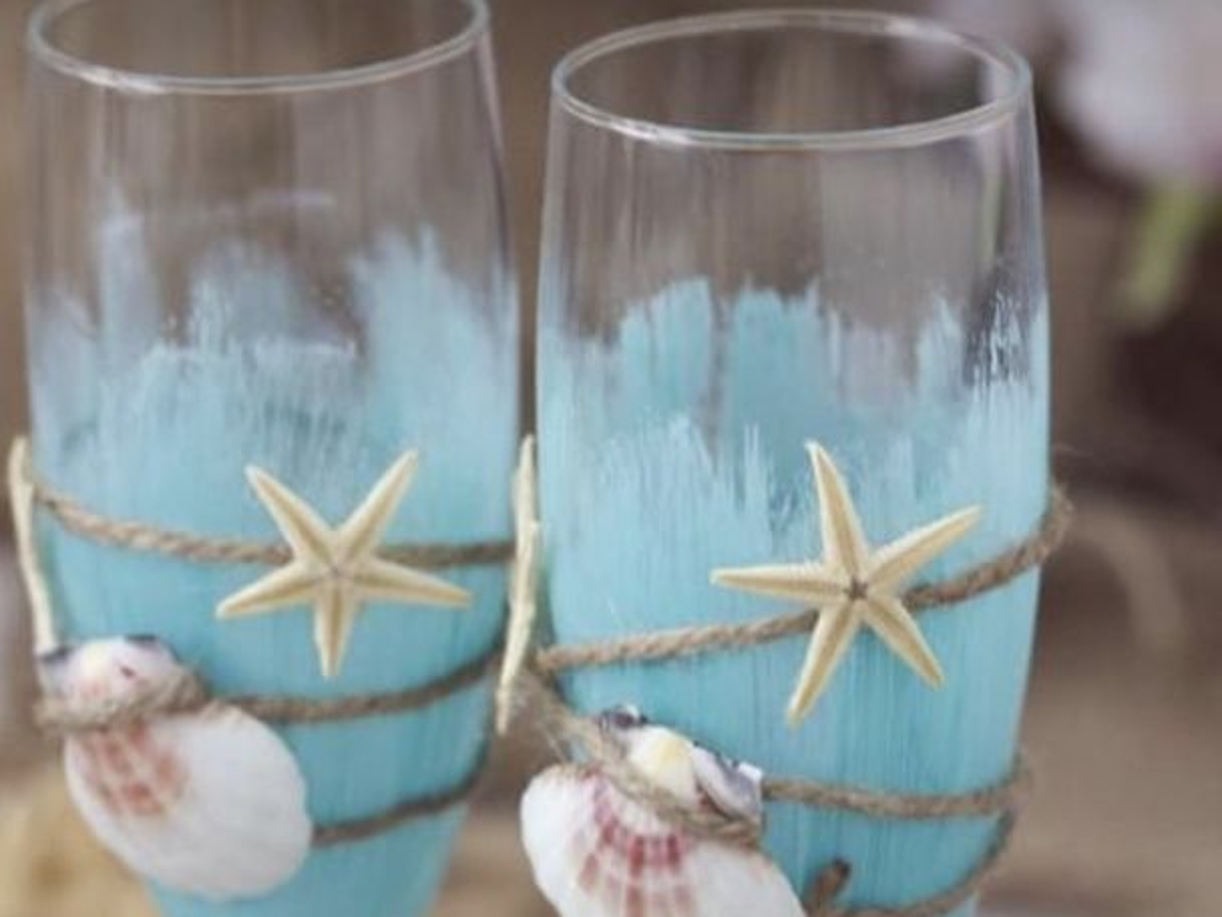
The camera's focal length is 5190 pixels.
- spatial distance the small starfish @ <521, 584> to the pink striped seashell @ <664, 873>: 3.7 centimetres.
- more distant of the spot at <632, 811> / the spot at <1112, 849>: The spot at <1112, 849>.
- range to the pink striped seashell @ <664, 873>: 52.1 centimetres.
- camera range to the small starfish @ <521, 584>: 53.7 centimetres.
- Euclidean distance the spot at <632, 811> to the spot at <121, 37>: 12.2 centimetres.
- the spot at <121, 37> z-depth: 58.4 centimetres.
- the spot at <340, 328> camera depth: 55.1 centimetres.
